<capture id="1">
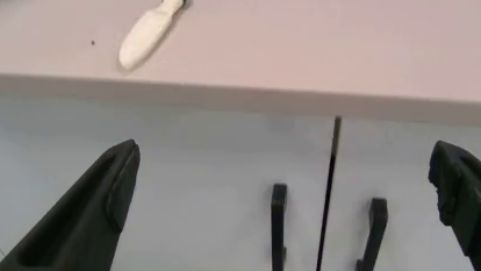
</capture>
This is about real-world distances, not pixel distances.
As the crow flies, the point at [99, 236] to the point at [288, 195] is 21 cm.
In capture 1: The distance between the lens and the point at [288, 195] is 29 cm.
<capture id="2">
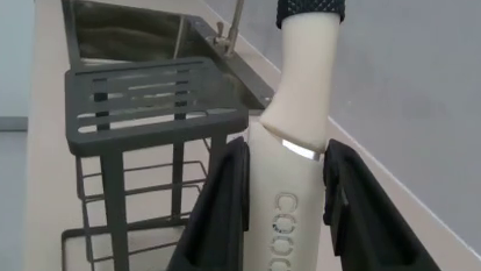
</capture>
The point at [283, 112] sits 12 cm from the camera.
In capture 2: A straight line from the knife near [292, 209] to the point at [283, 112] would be 3 cm long.
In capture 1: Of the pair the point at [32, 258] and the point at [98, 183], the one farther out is the point at [98, 183].
